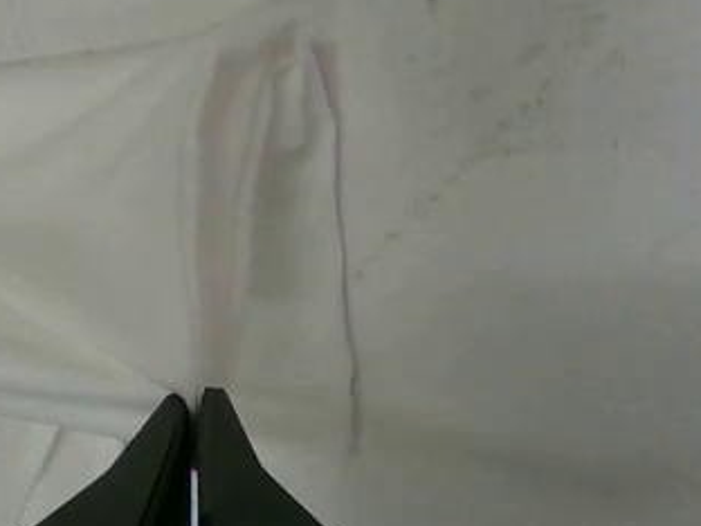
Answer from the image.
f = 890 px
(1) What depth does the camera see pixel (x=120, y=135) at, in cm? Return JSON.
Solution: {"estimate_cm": 22.0}
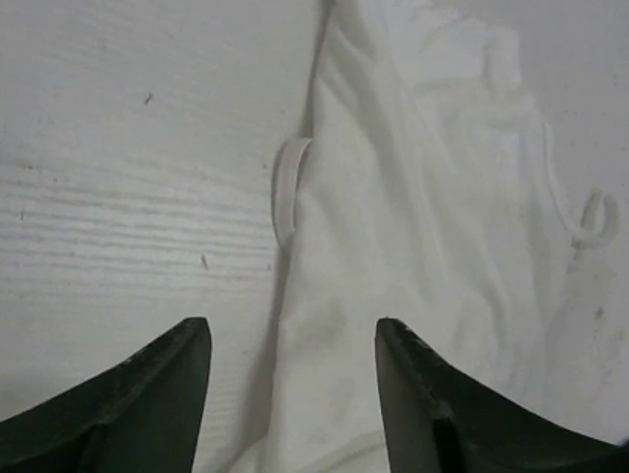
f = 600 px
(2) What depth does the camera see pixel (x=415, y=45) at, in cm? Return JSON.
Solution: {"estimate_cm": 32.6}
